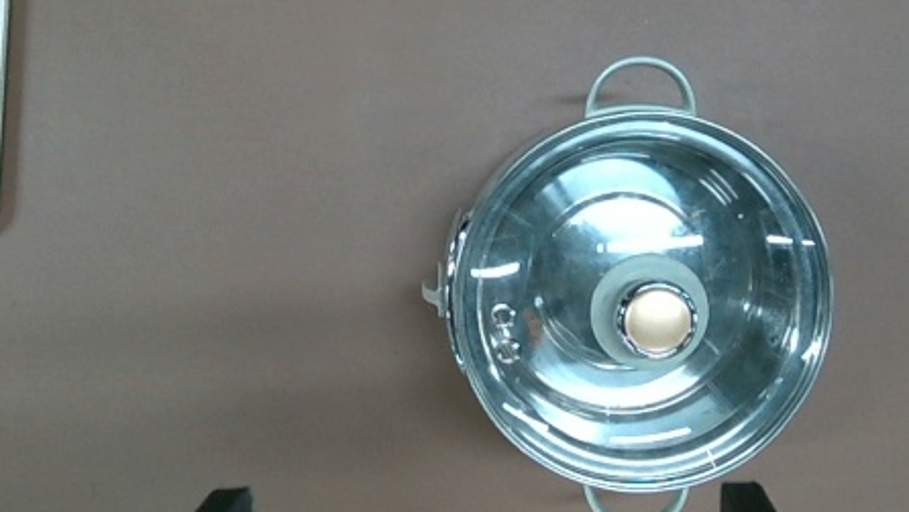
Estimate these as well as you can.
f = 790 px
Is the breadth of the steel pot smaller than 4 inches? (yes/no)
no
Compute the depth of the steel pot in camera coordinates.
17.9 inches
